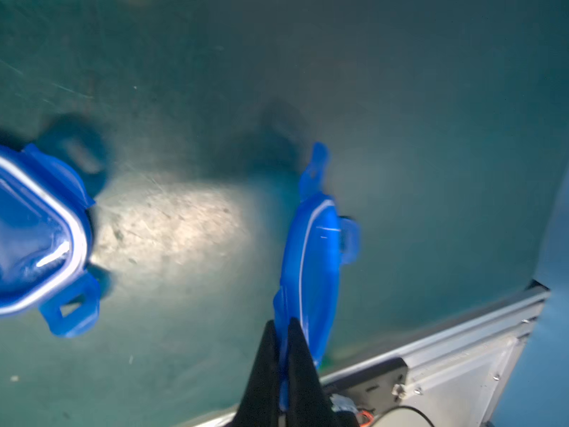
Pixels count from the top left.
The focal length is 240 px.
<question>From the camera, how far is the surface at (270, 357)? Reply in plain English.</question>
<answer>About 7.5 centimeters from the camera.</answer>
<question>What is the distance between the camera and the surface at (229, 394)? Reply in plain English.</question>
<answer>Somewhere near 21.2 centimeters.</answer>
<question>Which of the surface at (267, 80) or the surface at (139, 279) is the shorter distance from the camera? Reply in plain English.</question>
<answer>That would be the surface at (267, 80).</answer>
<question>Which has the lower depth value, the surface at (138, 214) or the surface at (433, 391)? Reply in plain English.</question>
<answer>The nearer one is the surface at (138, 214).</answer>
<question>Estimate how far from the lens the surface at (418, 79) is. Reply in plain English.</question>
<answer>Looks like 15.6 centimeters.</answer>
